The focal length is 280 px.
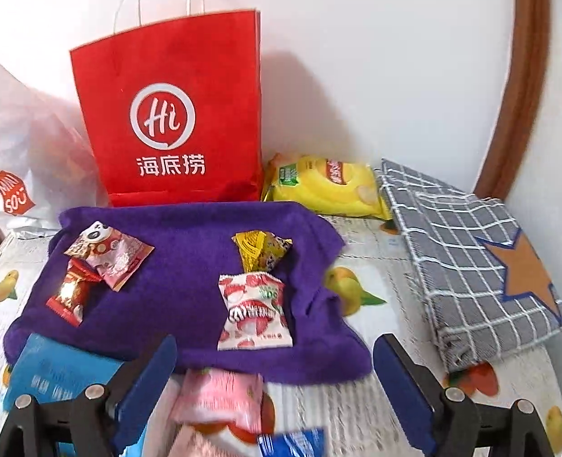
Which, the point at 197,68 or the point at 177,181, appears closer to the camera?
the point at 197,68

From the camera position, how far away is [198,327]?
9.81 inches

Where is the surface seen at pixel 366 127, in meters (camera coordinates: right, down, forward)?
(0.143, -0.173, 0.434)

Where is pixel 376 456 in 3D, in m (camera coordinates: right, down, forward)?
(0.080, 0.181, 0.158)

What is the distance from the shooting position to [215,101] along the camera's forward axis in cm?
27.6

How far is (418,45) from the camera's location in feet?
1.11

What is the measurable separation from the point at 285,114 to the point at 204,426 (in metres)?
0.42

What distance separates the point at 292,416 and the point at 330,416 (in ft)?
0.11

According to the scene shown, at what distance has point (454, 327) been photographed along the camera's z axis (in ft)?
0.74

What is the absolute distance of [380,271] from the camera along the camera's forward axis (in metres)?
0.32

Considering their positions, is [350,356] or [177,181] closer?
[350,356]

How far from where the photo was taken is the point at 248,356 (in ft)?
0.65

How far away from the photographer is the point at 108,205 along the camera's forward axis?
15.21 inches

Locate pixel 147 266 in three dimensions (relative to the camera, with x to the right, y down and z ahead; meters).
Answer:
(-0.161, 0.043, 0.306)

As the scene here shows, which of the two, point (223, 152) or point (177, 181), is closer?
point (223, 152)

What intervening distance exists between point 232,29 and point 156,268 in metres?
0.28

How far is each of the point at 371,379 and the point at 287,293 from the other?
121 millimetres

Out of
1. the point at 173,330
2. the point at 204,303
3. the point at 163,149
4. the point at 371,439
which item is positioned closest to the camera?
the point at 371,439

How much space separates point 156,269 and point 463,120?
1.847 feet

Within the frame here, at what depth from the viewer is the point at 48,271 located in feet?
0.83

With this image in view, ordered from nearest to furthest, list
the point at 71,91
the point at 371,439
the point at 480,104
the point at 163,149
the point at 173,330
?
1. the point at 371,439
2. the point at 173,330
3. the point at 163,149
4. the point at 71,91
5. the point at 480,104

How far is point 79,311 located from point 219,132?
25.6 cm

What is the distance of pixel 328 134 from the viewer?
0.44 metres
